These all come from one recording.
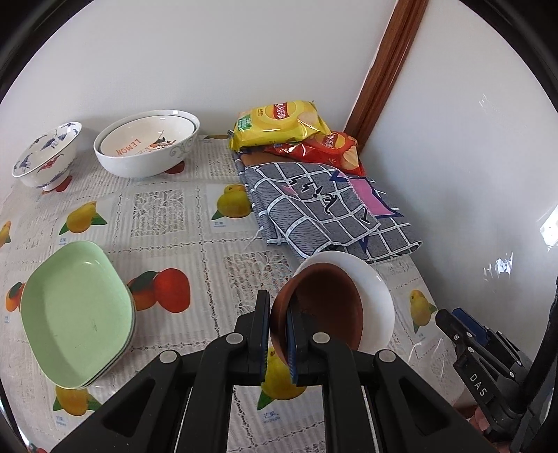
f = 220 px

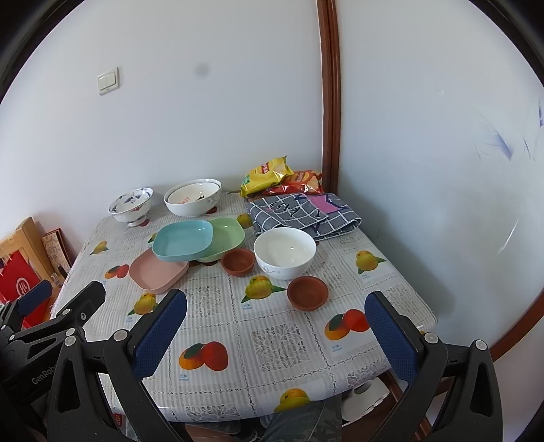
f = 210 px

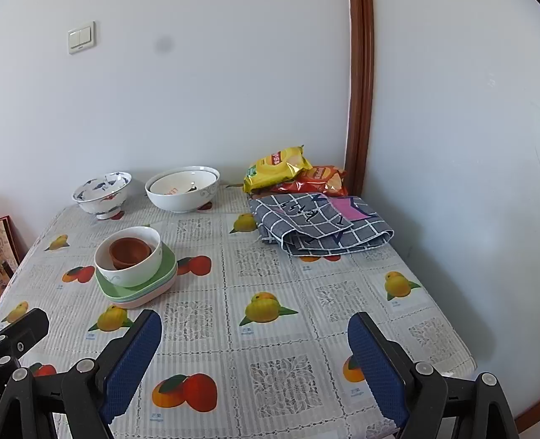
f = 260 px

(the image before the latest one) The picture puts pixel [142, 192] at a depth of 65.2 cm.
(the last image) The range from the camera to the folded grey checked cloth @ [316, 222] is 53.7 cm.
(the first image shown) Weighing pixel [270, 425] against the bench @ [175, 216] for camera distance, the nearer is pixel [270, 425].
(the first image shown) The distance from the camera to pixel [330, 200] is 32.7 cm.
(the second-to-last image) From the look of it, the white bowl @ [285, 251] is 44.7 cm from the camera.
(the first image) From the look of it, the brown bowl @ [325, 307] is 13.3 cm from the camera.
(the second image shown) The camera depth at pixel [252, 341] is 30.6 cm.
